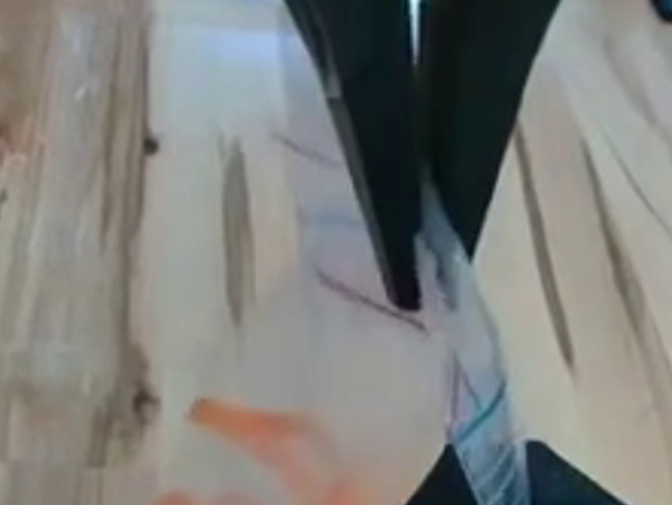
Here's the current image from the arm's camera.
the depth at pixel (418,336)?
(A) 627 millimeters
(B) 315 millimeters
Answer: (B) 315 millimeters
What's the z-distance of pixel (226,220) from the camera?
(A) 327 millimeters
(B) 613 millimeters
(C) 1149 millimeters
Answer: (A) 327 millimeters
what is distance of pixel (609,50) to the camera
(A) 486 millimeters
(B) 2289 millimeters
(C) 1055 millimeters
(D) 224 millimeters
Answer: (A) 486 millimeters
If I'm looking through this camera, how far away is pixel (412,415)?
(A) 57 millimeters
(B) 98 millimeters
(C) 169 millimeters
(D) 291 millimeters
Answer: (D) 291 millimeters
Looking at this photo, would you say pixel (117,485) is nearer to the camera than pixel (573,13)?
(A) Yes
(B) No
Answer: (A) Yes
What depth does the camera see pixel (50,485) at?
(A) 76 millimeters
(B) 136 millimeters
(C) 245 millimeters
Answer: (C) 245 millimeters
